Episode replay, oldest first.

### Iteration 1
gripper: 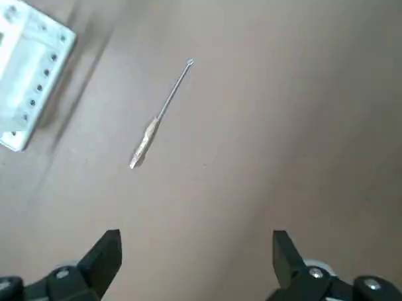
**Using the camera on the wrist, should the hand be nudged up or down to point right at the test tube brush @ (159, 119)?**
Up

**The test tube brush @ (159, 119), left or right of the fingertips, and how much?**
Left 0.077 m


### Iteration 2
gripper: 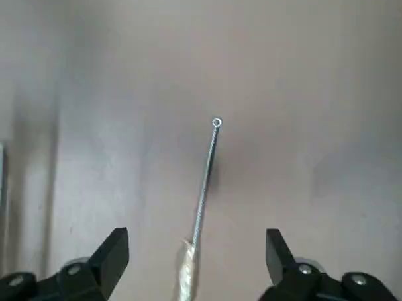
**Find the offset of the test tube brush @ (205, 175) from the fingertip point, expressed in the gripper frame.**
Right 0.003 m, up 0.024 m, forward 0.047 m


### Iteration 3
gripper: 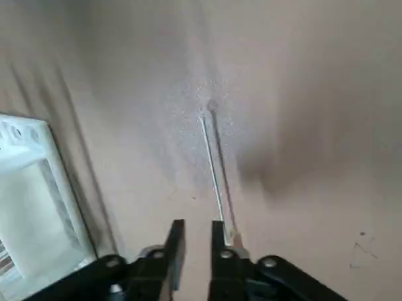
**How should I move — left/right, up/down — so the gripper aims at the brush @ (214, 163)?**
Right 0.009 m, up 0.038 m

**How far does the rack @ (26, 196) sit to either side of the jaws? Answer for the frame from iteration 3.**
Left 0.195 m

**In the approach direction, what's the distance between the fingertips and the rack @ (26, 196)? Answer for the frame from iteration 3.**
0.121 m

